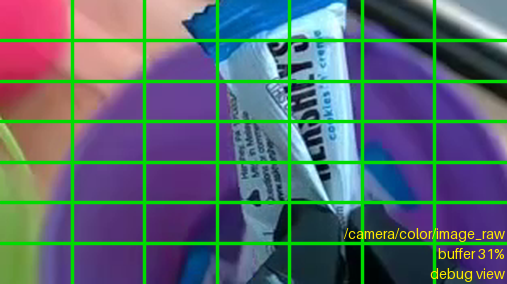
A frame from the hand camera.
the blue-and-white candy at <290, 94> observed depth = 4.2 inches
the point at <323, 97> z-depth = 4.2 inches
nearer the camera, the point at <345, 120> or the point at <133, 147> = the point at <345, 120>
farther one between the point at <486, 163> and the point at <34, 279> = the point at <34, 279>
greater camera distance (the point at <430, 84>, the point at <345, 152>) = the point at <430, 84>
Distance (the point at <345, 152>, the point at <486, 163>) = 3.4 inches
